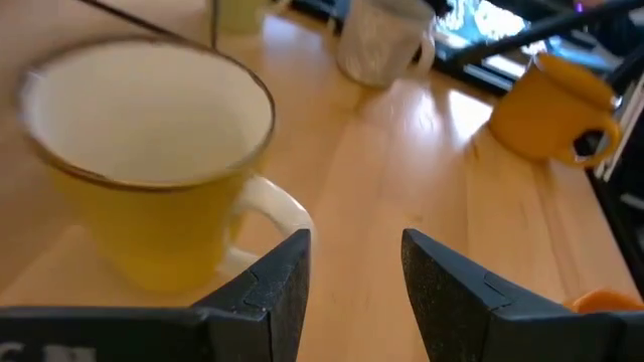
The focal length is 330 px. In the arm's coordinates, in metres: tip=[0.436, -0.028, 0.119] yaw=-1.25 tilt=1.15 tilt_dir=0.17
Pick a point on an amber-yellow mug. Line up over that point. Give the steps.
Amber-yellow mug: pixel (557, 105)
Going straight down, the gripper lands at: (278, 355)
Error right in the picture ≈ 0.276 m
Error up in the picture ≈ 0.260 m
Picture right, in the arm's axes = (cos(yaw), sin(yaw)) = (cos(-1.25), sin(-1.25)) = (0.315, -0.949)
Picture up, in the arm's axes = (-sin(yaw), cos(yaw)) = (0.949, 0.315)
Move = error right × picture right + error up × picture up = 0.276 × (0.315, -0.949) + 0.260 × (0.949, 0.315) = (0.334, -0.180) m
New position = tip + move = (0.436, -0.028) + (0.334, -0.180) = (0.770, -0.208) m
Length of the move = √(0.334² + (-0.180)²) = 0.379 m
Already lined up (within 0.02 m)? 0.379 ≥ 0.02, so no
